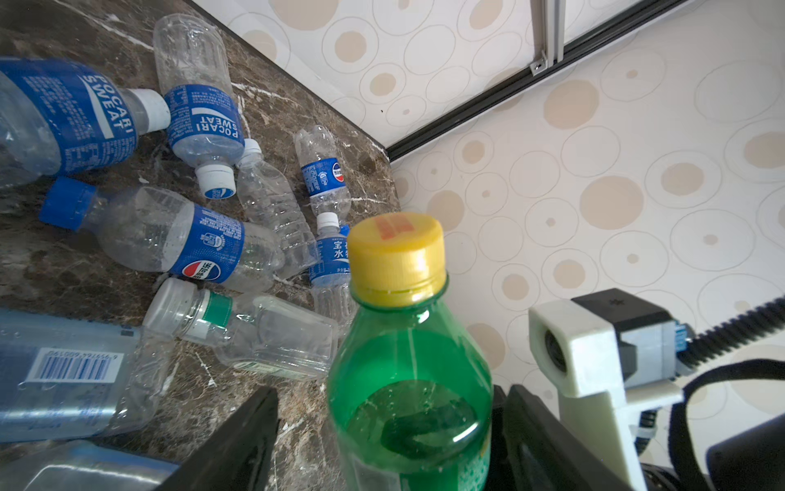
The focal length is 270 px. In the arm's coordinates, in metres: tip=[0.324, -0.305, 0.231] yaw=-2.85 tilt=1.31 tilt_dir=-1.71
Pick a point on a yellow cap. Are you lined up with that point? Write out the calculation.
Yellow cap: at (397, 255)
Where the gripper would land, going straight down: (147, 427)
Offset right in the image: about -0.035 m, after correcting for the viewing angle (in raw pixels, the point is right of the landing spot)
Offset up in the image: about 0.029 m
Image right, in the arm's axes = (cos(yaw), sin(yaw)) = (cos(-2.85), sin(-2.85)) = (-0.958, -0.287)
Image up, in the arm's axes = (-sin(yaw), cos(yaw)) = (0.287, -0.958)
Move = offset right * image right + offset up * image up = -0.035 * (-0.958, -0.287) + 0.029 * (0.287, -0.958) = (0.042, -0.018) m
Target = tip + move = (0.324, -0.305) + (0.042, -0.018) = (0.366, -0.323) m
Distance to move = sqrt(0.042^2 + (-0.018)^2) = 0.046 m
Lined up (within 0.02 m)? 0.046 >= 0.02, so no
